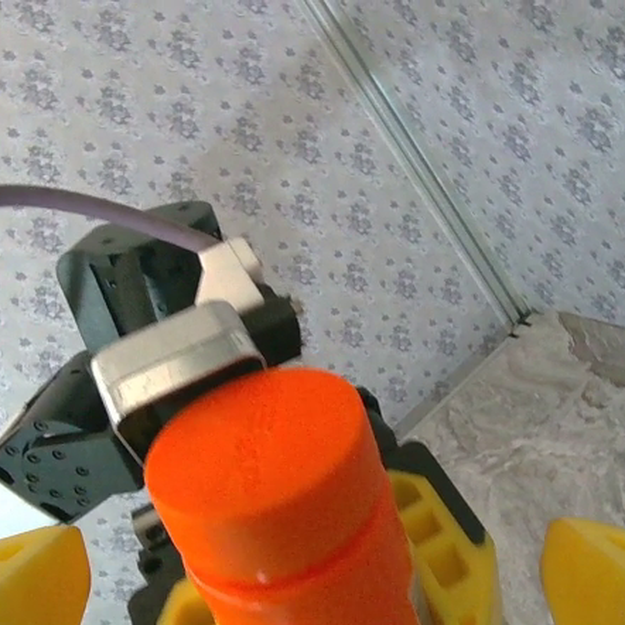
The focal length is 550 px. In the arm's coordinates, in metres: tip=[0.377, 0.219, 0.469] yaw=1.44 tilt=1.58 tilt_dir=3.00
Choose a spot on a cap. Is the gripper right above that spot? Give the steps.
Cap: at (258, 446)
Spot straight below the gripper: below the picture
Error right in the picture ≈ -0.007 m
Error up in the picture ≈ 0.025 m
Picture right, in the arm's axes = (cos(yaw), sin(yaw)) = (cos(1.44), sin(1.44)) = (0.130, 0.991)
Picture up, in the arm's axes = (-sin(yaw), cos(yaw)) = (-0.991, 0.130)
Move = error right * picture right + error up * picture up = -0.007 * (0.130, 0.991) + 0.025 * (-0.991, 0.130) = (-0.026, -0.004) m
Target = tip + move = (0.377, 0.219) + (-0.026, -0.004) = (0.351, 0.215) m
Length of the move = sqrt((-0.026)^2 + (-0.004)^2) = 0.026 m
Lined up (within 0.02 m)? 0.026 >= 0.02, so no
